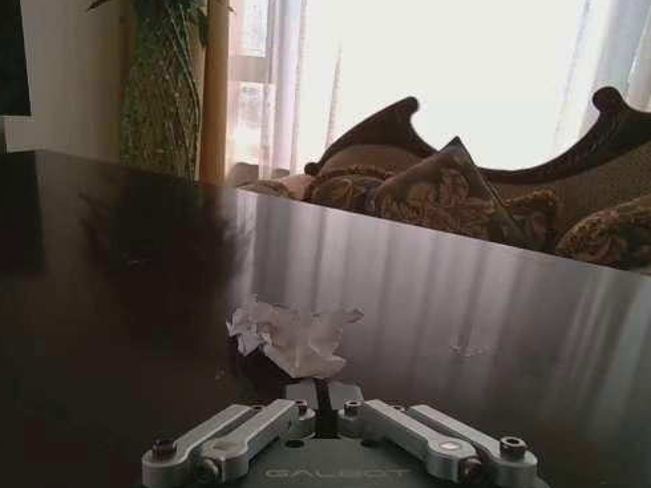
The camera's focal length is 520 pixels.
**Which of point (642, 323) and point (401, 266) is at the front, depth-wise?**
Point (642, 323) is closest.

**Point (593, 237) is how far from the camera? Roughly is fine.**
The camera is 1.3 meters from point (593, 237).

**depth from camera for point (81, 290)
Roughly is fine.**
0.3 meters from the camera.

**Depth to point (69, 21), please. Roughly is fine.**
Close to 2.4 meters.

**Find the distance between point (389, 111) and the camera. Roughly is fine.**
It's roughly 1.7 meters from the lens.

**Let me know the depth of point (65, 44). Roughly is fine.**
2.4 meters, roughly.

